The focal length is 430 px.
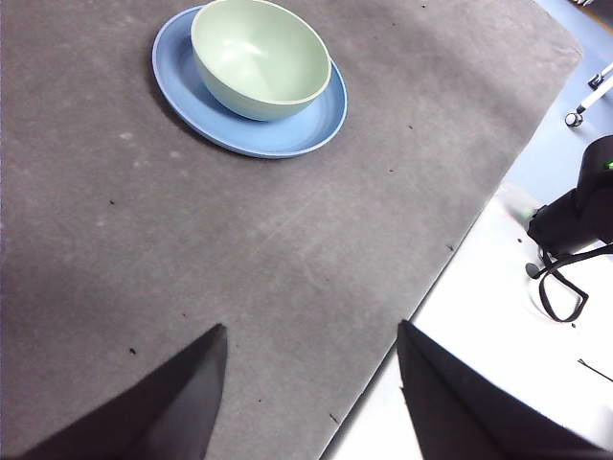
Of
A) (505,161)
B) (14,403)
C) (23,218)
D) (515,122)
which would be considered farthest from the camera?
(515,122)

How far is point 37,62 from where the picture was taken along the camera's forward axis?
0.39m

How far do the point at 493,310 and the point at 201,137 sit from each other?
1.111 feet

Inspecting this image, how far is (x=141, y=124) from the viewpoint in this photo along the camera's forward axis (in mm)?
400

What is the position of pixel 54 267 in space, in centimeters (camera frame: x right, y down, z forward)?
(-18.8, 2.7, 31.6)

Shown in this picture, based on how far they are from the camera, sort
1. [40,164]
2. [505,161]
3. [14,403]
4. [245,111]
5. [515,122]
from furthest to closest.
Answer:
1. [515,122]
2. [505,161]
3. [245,111]
4. [40,164]
5. [14,403]

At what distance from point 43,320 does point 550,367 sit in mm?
449

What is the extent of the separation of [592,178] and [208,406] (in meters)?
0.45

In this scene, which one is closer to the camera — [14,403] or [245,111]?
[14,403]

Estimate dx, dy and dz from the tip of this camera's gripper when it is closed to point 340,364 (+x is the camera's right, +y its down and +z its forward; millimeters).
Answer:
(21, 82, 239)

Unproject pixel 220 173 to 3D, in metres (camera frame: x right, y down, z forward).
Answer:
(-0.087, -0.053, 0.405)

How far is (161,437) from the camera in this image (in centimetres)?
8.1

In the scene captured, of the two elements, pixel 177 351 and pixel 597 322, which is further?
pixel 597 322

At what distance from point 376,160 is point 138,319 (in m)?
0.30

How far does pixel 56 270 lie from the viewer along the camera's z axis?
12.47 inches

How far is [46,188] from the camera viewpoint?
34.0cm

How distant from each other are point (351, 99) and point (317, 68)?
0.07 m

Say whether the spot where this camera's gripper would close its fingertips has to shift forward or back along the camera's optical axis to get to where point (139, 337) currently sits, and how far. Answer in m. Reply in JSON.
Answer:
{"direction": "forward", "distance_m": 0.194}

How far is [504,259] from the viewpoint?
1.589 feet

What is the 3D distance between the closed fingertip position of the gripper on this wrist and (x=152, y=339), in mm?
235

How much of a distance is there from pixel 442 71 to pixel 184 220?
0.43 m

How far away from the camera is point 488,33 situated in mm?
705

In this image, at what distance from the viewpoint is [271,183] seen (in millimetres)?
422

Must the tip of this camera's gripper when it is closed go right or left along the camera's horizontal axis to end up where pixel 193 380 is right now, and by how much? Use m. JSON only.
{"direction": "left", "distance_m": 0.027}

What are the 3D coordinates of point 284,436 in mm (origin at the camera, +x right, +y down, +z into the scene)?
(-21, 152, 322)

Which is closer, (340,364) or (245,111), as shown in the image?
(340,364)

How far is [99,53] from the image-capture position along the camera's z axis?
418mm
